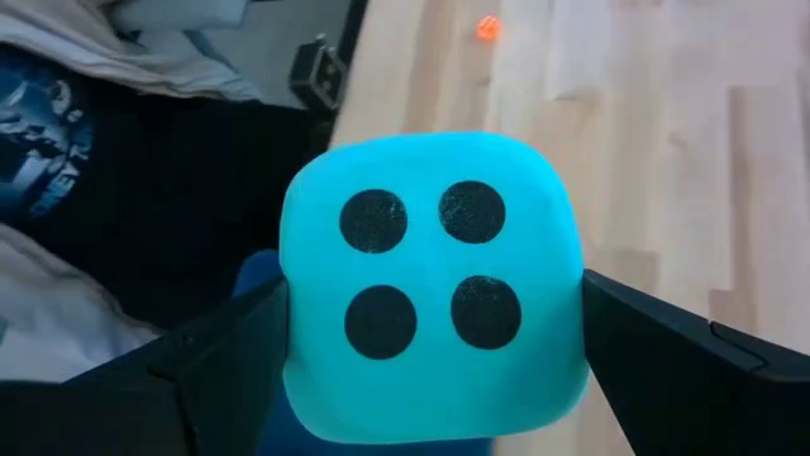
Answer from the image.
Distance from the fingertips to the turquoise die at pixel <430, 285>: one centimetre.
